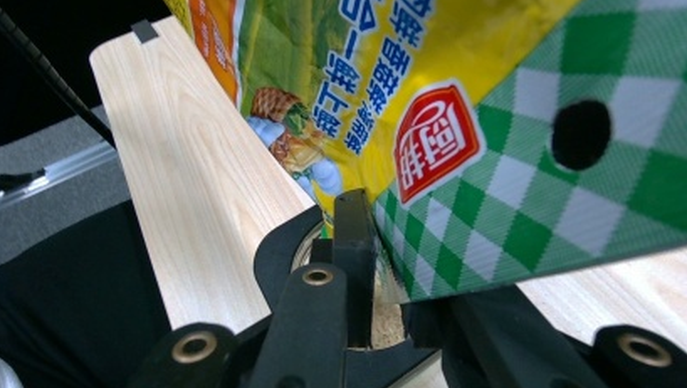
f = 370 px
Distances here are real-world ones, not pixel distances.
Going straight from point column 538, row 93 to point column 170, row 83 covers 384 mm.
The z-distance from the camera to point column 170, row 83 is 358 mm.
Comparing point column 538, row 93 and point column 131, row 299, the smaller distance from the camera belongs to point column 538, row 93.
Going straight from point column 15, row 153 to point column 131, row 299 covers 1350 mm.
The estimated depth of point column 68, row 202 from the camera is 1118 mm.
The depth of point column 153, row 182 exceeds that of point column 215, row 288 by 58 mm.
